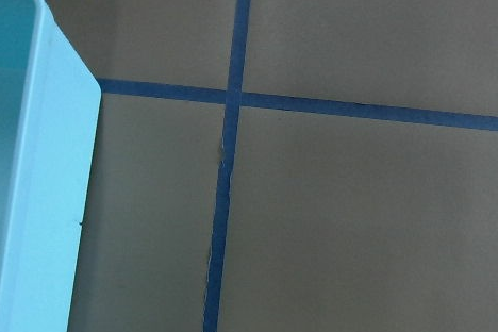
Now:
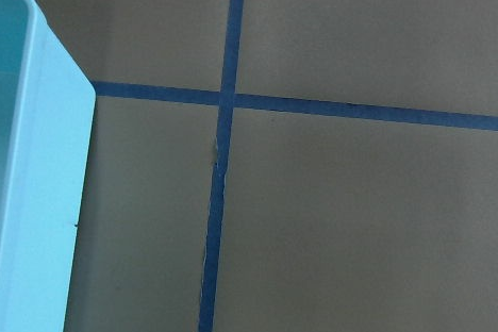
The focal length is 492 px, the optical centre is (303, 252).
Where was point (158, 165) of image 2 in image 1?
[163, 163]
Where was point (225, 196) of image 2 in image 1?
[230, 195]
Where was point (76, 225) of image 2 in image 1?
[80, 223]
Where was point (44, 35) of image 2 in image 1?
[51, 32]
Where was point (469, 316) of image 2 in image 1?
[475, 318]
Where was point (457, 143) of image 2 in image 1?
[464, 143]
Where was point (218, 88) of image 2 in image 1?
[225, 87]
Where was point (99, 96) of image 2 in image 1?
[105, 93]
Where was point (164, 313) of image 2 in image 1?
[169, 312]
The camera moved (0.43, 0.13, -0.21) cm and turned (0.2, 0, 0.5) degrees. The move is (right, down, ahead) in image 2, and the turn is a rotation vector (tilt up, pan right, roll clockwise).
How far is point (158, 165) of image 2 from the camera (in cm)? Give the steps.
In image 1: (163, 163)
Lens distortion: small
Corrected for the turn = (163, 163) rotated by (-0.2, 0, -0.5) degrees = (162, 166)
Disparity in x = 162 − 158 = 4 px, too small to triangulate
Depth by eye ≈ 34.7 cm
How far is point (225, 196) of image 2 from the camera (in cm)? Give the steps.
In image 1: (230, 195)
Lens distortion: small
Corrected for the turn = (230, 195) rotated by (-0.2, 0, -0.5) degrees = (230, 197)
Disparity in x = 230 − 225 = 5 px, too small to triangulate
Depth by eye ≈ 34.7 cm
